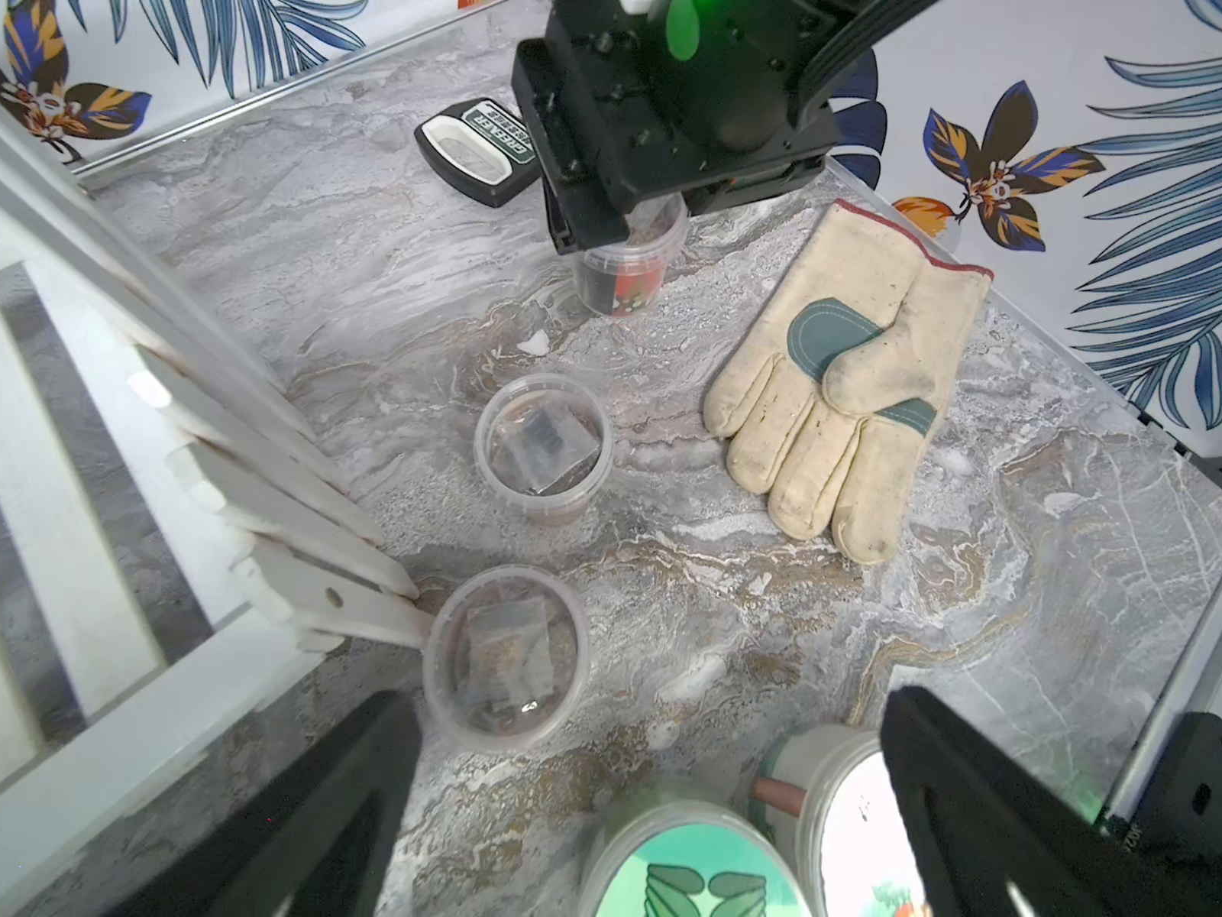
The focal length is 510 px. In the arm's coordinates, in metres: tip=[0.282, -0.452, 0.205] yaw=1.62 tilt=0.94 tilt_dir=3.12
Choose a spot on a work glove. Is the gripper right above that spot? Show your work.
Work glove: at (842, 413)
Going straight down, the gripper lands at: (615, 710)
Offset right in the picture: about 0.140 m
Offset up in the picture: about 0.159 m
Picture right, in the arm's axes = (cos(yaw), sin(yaw)) = (cos(1.62), sin(1.62)) = (-0.049, 0.999)
Picture up, in the arm's axes = (-sin(yaw), cos(yaw)) = (-0.999, -0.049)
Move = offset right * picture right + offset up * picture up = 0.140 * (-0.049, 0.999) + 0.159 * (-0.999, -0.049) = (-0.166, 0.132) m
Target = tip + move = (0.282, -0.452) + (-0.166, 0.132) = (0.116, -0.320) m
Length of the move = sqrt((-0.166)^2 + 0.132^2) = 0.212 m
Lined up (within 0.02 m)? 0.212 >= 0.02, so no
